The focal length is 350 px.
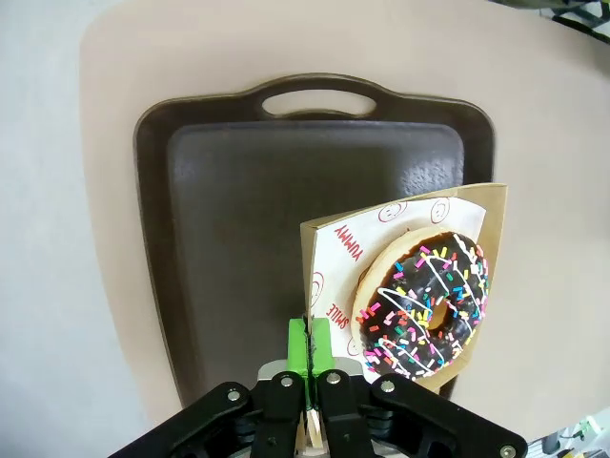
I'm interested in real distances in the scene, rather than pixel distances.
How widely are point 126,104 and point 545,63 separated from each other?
1.284ft

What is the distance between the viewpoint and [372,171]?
10.84 inches

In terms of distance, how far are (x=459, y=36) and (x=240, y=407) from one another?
31.0 centimetres

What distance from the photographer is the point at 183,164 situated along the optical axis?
0.878ft

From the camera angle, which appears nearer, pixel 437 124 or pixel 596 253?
pixel 437 124

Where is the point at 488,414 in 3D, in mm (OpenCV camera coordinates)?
(249, 244, 376)

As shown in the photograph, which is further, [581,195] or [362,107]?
[581,195]

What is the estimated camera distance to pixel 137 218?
0.281 m

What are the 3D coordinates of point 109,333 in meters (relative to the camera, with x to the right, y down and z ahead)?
(-0.208, 0.106, 0.317)

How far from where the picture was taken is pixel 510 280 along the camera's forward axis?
0.313 meters

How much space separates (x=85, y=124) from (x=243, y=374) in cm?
28.6

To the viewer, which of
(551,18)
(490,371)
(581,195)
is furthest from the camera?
(490,371)

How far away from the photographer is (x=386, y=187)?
27.9cm

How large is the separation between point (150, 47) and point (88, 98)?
73mm

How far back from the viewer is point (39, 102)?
24.5 cm

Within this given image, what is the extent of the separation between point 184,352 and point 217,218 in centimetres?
14.2

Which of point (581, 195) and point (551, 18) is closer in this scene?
point (551, 18)

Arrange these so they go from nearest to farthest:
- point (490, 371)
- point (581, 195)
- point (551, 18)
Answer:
point (551, 18) < point (581, 195) < point (490, 371)

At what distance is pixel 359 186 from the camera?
0.914ft

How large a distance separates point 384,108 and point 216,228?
0.547 ft

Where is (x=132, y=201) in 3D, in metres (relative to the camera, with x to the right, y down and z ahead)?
(-0.150, -0.028, 0.277)

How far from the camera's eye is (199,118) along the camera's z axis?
25.3 centimetres

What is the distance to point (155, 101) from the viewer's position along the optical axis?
0.254 meters
